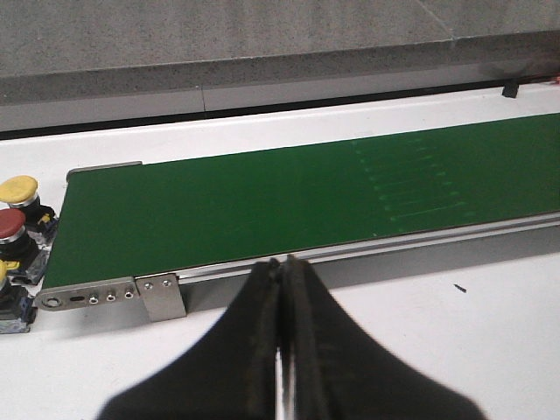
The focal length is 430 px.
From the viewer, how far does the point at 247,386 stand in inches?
2.31

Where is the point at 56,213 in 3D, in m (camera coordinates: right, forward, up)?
(-0.269, 0.521, -0.026)

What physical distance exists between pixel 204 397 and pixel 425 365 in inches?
15.10

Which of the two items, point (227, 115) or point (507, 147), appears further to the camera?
point (227, 115)

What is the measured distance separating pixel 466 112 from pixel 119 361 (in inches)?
23.10

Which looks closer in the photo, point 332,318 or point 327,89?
point 332,318

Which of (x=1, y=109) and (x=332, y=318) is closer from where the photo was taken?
(x=332, y=318)

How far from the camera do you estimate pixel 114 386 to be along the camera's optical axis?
1.231 ft

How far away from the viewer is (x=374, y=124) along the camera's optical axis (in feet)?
2.138

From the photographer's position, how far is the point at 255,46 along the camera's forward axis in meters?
0.613

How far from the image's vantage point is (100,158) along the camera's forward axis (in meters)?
0.592

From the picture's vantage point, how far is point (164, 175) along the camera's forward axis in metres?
0.465

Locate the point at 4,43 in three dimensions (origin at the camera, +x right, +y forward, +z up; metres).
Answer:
(-0.381, 0.601, 0.206)

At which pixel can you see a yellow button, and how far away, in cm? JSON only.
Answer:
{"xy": [22, 195], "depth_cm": 43.7}

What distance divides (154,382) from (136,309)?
0.396 m

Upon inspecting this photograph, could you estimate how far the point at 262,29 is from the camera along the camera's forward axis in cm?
64.9

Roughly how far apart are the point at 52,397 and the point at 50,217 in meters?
0.190

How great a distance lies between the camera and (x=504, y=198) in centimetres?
44.0
